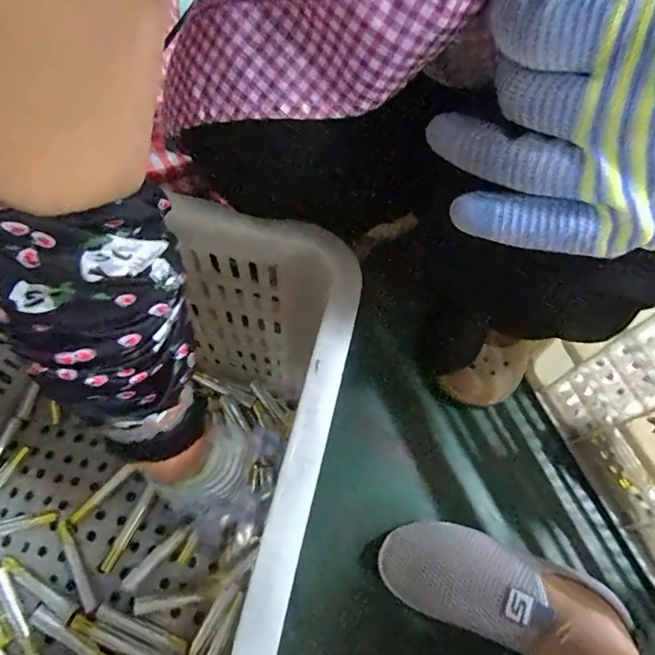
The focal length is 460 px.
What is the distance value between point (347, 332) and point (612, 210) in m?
0.136

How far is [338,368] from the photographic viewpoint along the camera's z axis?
24.8 cm

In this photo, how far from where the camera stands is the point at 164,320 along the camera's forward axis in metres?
0.246

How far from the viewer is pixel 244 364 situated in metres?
0.489

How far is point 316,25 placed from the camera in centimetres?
19.3

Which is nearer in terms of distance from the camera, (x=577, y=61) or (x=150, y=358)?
(x=577, y=61)

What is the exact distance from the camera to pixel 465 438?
54.2 cm

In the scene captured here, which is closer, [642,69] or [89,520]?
[642,69]

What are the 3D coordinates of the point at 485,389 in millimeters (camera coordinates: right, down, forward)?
(181, 71, 529)

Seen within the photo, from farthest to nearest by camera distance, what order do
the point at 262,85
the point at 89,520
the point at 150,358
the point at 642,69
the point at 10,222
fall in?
1. the point at 89,520
2. the point at 150,358
3. the point at 262,85
4. the point at 10,222
5. the point at 642,69

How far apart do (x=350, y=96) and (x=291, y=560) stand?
21.0 centimetres

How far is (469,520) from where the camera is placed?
495 millimetres

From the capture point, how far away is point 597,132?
16.0cm

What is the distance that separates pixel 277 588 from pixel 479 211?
183mm

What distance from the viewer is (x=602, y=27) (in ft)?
0.480

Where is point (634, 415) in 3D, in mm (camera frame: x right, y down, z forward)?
(292, 84, 440)

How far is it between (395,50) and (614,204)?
10.2 centimetres

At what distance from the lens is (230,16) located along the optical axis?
20.4 cm

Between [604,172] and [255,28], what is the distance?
6.17 inches

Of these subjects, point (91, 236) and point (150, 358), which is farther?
point (150, 358)

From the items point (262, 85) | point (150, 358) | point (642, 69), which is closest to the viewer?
point (642, 69)

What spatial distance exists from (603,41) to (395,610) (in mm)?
467

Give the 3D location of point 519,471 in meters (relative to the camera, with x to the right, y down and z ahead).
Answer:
(0.223, 0.167, 0.536)
